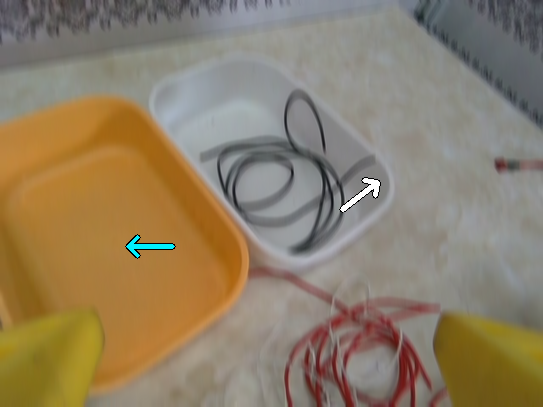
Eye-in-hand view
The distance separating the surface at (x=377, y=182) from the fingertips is 270 mm.
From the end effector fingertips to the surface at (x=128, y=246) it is 252 mm.
